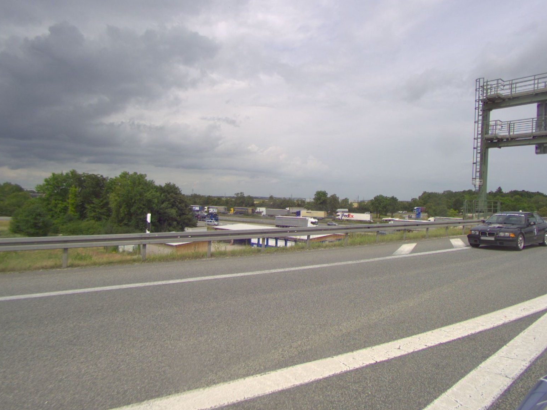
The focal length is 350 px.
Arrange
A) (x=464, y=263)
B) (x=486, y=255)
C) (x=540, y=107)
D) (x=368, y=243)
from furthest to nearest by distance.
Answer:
(x=540, y=107), (x=368, y=243), (x=486, y=255), (x=464, y=263)

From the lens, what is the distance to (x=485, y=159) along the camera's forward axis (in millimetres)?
26689

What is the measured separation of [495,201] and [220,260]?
83.4 ft

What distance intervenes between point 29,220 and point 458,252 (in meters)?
87.3

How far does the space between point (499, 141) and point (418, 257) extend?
2179 centimetres

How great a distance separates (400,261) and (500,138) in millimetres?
22746

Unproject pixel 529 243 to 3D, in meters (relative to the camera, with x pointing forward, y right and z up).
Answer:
(12.83, 9.18, -1.32)

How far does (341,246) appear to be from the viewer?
1389cm

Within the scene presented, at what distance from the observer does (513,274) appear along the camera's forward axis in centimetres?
781

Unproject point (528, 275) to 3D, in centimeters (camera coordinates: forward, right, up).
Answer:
(763, 544, -145)

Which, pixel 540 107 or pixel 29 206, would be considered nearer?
pixel 540 107

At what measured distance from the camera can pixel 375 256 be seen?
10562 mm

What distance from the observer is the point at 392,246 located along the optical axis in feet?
43.0

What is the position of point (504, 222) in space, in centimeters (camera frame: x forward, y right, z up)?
(1329, 860, -63)

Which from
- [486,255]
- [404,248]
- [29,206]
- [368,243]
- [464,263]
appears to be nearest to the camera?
[464,263]

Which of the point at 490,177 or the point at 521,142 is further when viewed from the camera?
the point at 490,177

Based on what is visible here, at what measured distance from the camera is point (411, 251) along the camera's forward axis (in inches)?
456

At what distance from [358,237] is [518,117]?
60.1ft

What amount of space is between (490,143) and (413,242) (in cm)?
1788

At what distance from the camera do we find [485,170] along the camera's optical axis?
27379 mm

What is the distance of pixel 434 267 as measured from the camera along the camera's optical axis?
28.5 ft

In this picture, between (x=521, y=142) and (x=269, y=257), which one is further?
(x=521, y=142)

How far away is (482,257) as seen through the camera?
10375 millimetres
